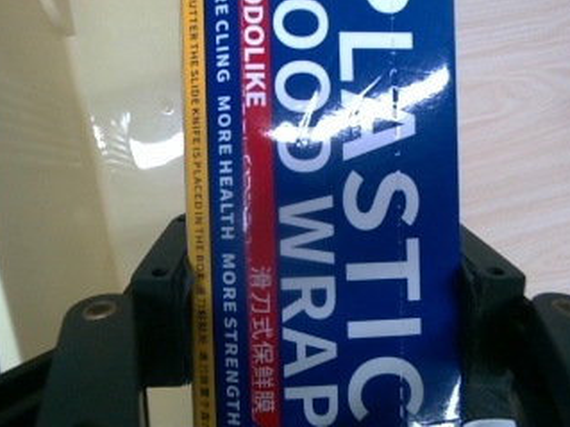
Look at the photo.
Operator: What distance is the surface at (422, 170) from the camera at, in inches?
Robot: About 3.2 inches.
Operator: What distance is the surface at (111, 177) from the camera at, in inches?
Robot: About 12.4 inches.
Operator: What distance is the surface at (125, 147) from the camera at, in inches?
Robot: About 12.5 inches.
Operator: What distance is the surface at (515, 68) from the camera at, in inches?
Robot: About 14.8 inches.
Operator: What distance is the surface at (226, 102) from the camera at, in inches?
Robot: About 3.0 inches.
